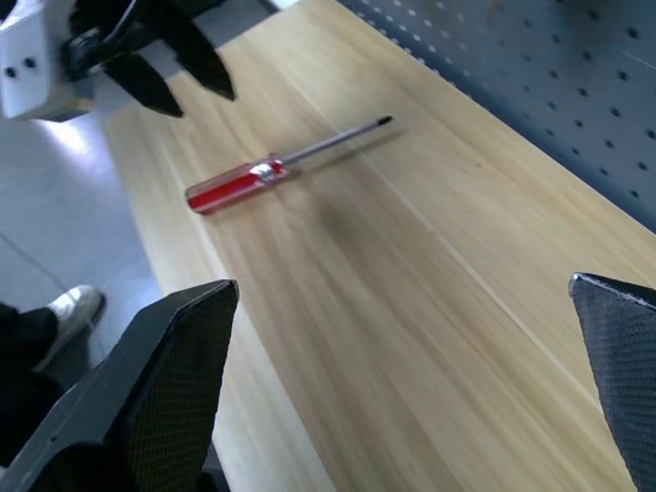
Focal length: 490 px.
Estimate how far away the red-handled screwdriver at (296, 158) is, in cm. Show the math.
Real span ≈ 17.5 cm
Opposite edges: (189, 204), (392, 118)
Span in the image = sqrt((392 - 189)^2 + (204 - 118)^2) = 220 px
Depth = focal length * real span / span in the image = 490 * 17.5 / 220 = 39.0 cm
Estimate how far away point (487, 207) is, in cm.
32.6
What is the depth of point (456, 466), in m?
0.247
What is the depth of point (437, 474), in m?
0.247
